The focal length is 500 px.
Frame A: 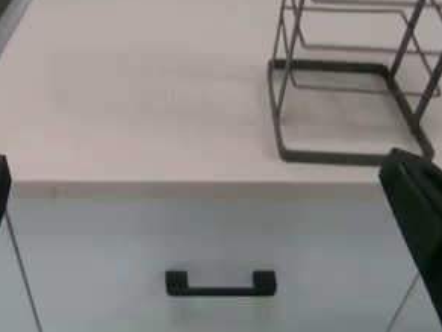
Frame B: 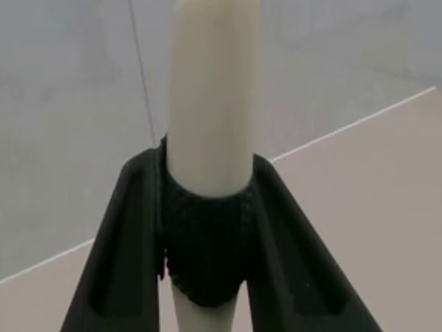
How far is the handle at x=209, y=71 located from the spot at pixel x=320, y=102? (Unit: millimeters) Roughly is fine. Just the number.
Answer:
625
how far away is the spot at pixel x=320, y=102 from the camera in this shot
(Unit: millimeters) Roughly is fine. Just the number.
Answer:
697
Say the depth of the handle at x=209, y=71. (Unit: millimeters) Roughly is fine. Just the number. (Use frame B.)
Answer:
89
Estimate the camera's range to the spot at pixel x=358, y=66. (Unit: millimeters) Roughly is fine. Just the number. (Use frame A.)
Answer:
507
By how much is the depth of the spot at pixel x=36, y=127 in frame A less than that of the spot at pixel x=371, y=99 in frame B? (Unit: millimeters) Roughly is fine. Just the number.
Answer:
363
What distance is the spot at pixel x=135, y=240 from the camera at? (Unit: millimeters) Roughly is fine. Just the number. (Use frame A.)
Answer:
413
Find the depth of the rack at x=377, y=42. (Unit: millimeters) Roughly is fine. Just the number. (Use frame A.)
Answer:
582
